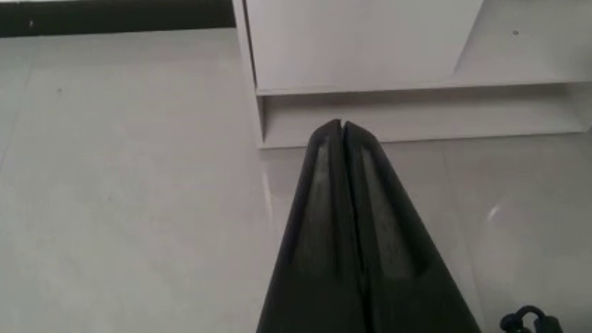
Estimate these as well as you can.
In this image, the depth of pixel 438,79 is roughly 52.0 centimetres.
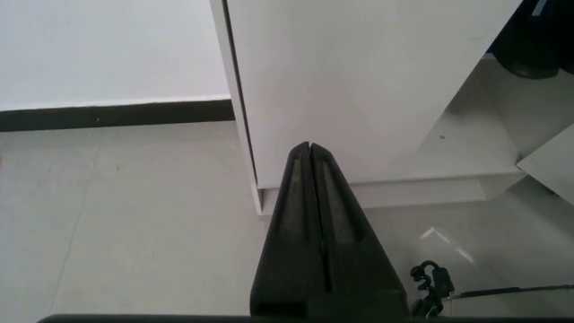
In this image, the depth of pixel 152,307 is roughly 47.7 centimetres.
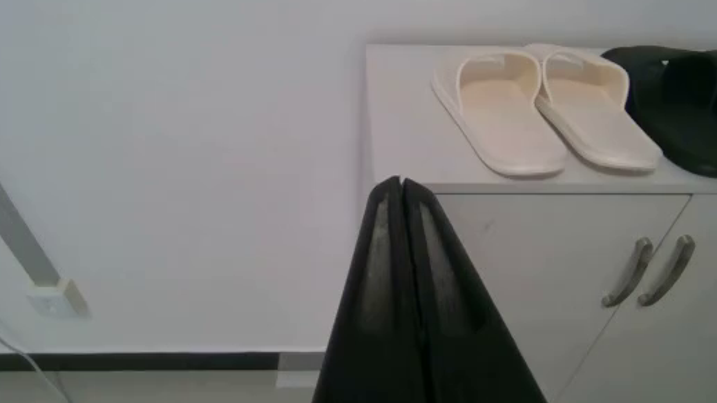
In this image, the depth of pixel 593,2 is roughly 50.4 centimetres.
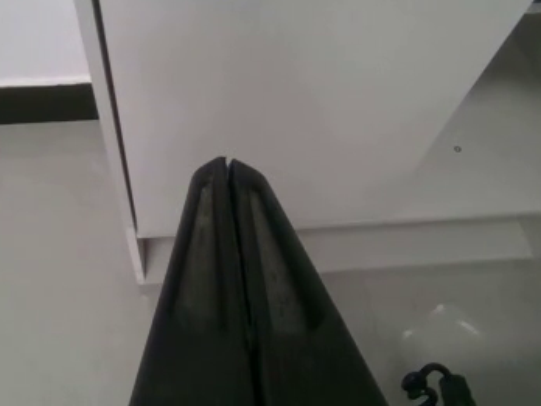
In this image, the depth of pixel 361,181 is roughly 44.0 centimetres.
